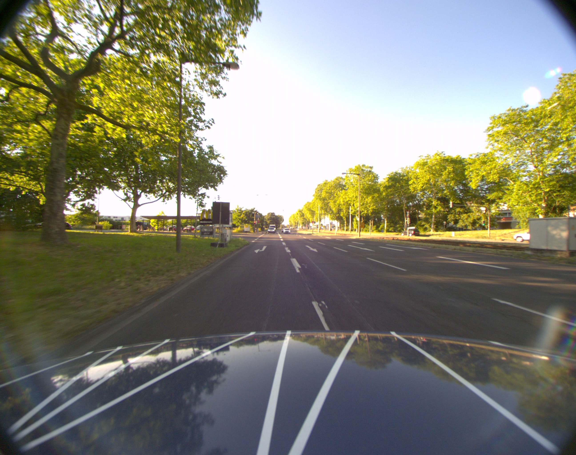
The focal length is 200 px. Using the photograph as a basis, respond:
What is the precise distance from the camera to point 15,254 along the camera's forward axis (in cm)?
609

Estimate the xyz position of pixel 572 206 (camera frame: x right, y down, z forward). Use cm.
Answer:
(4258, -350, 3037)

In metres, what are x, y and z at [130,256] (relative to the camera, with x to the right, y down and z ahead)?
(-6.35, 1.05, 8.09)

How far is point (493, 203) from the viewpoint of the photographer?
149ft

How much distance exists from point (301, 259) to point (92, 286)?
8.19m

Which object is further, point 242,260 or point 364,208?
point 364,208

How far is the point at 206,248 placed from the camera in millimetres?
13814

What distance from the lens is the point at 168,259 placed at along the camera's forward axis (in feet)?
28.9

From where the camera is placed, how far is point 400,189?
178 ft

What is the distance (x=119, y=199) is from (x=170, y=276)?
26.4 m

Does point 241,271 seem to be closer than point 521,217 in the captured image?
Yes

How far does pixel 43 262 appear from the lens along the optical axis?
5829mm

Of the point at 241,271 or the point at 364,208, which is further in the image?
the point at 364,208

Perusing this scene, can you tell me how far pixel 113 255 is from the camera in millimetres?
7774

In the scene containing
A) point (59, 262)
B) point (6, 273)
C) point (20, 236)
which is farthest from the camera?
point (20, 236)

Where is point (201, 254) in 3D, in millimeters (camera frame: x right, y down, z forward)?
(-4932, 1382, 11442)

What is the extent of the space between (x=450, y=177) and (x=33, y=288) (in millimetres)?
61105

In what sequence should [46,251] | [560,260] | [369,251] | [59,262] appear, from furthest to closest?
[369,251], [560,260], [46,251], [59,262]

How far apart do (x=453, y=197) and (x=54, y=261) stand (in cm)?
6260

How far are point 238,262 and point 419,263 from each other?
890cm

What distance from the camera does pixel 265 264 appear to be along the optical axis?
9.51 meters

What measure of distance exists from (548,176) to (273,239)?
47155 millimetres

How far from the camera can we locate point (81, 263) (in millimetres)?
6492
